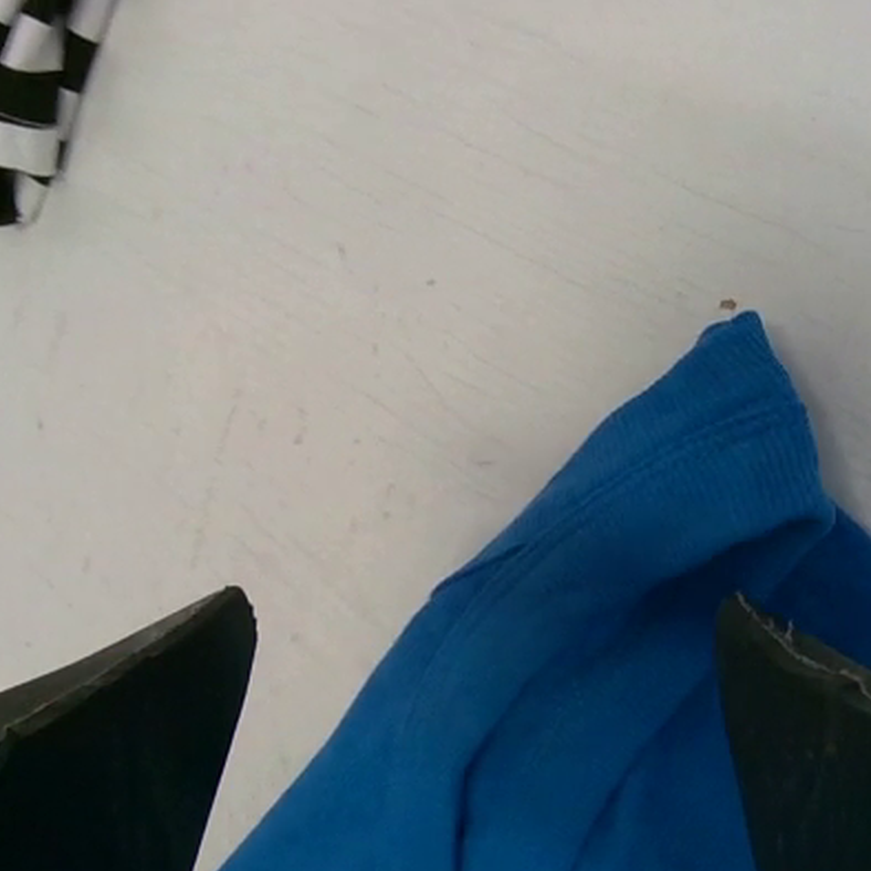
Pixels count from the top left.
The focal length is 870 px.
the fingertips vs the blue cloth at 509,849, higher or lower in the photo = Higher.
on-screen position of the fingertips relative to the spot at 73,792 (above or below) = Above.
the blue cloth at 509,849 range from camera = 9 in.
